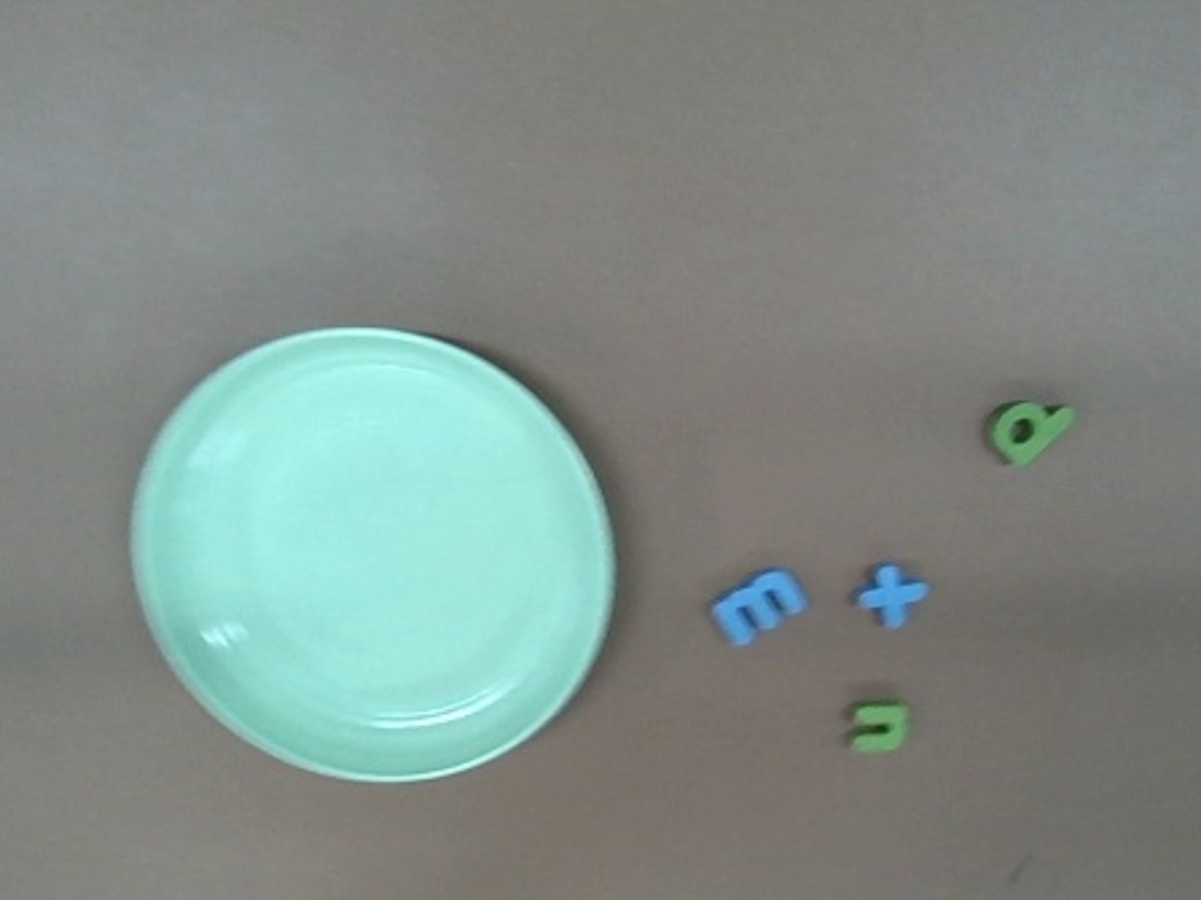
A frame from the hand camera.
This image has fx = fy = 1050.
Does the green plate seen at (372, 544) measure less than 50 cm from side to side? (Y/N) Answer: Y
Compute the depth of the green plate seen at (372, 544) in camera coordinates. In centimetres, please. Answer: 45.9 cm
